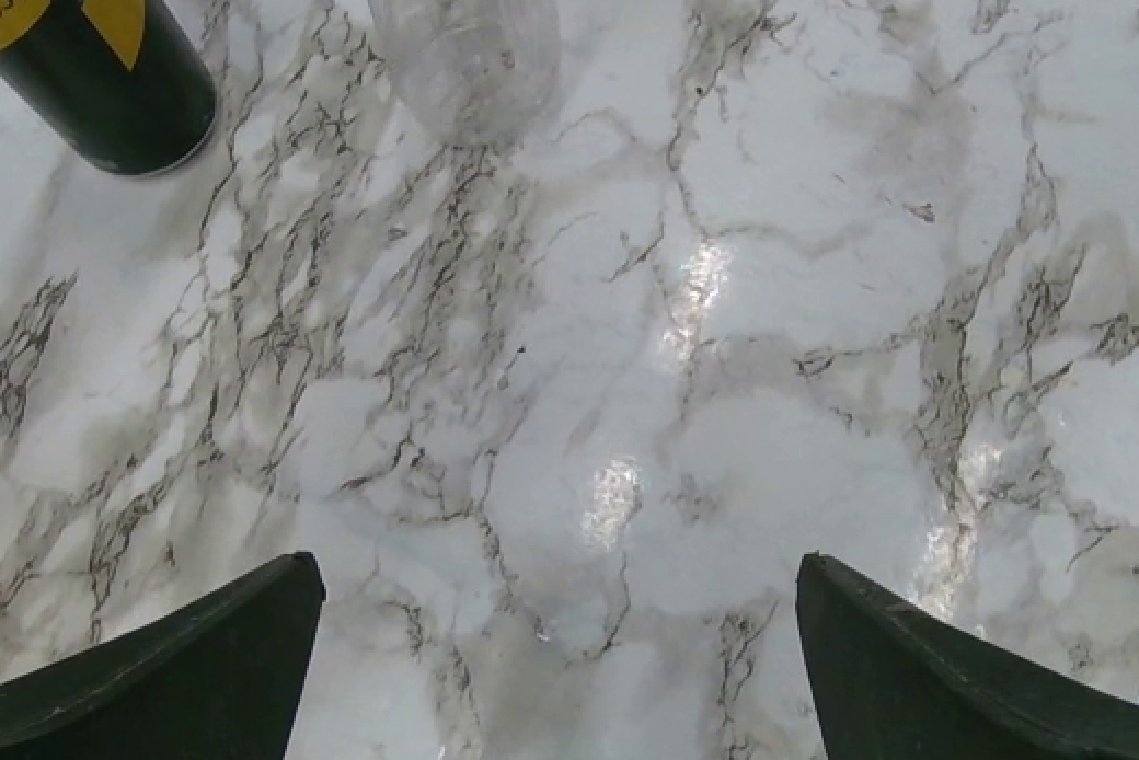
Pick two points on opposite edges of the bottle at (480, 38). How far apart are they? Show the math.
True size ≈ 6.9 cm
Endpoints: (380, 38), (559, 38)
Size in pixels = 559 − 380 = 179 px
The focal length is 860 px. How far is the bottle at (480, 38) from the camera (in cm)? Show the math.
Depth = focal length × true size / size in pixels = 860 × 6.9 / 179 = 33.2 cm
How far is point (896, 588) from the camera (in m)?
0.258
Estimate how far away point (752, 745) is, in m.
0.247
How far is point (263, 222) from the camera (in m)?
0.307
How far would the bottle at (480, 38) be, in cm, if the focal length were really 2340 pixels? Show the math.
Depth = focal length × true size / size in pixels = 2340 × 6.9 / 179 = 90.2 cm
